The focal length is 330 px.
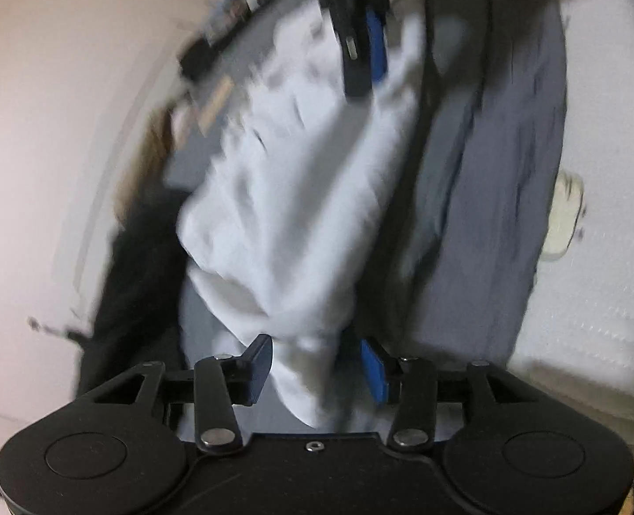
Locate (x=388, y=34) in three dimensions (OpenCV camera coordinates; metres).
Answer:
(0.055, -0.172, 0.207)

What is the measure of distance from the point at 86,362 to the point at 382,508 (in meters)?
0.480

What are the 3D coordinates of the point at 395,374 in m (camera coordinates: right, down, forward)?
(0.025, 0.037, 0.099)

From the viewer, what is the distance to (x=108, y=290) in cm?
42.3

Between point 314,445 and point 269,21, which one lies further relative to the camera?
point 269,21

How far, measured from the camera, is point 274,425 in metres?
0.208

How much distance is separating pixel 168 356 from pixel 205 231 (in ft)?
0.576

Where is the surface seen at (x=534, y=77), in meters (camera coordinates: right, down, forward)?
(0.121, -0.101, 0.132)

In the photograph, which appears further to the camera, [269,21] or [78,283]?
[78,283]

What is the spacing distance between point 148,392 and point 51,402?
248.0 centimetres

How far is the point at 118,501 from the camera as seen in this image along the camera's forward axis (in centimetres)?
3.6

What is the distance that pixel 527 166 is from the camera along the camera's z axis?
13.5 centimetres

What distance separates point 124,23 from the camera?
138.9 cm

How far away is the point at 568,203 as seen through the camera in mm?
117

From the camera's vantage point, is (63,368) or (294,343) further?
(63,368)

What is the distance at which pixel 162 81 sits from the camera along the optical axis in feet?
5.206

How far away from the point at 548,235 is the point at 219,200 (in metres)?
0.364

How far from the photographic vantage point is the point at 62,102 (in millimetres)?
1318

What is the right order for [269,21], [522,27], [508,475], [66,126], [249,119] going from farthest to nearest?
1. [66,126]
2. [269,21]
3. [249,119]
4. [522,27]
5. [508,475]

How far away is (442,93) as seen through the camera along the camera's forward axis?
179 mm

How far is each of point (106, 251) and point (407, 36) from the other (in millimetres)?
1898

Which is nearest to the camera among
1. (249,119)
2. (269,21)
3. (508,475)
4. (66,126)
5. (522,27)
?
(508,475)

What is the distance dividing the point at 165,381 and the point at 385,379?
6.9 centimetres
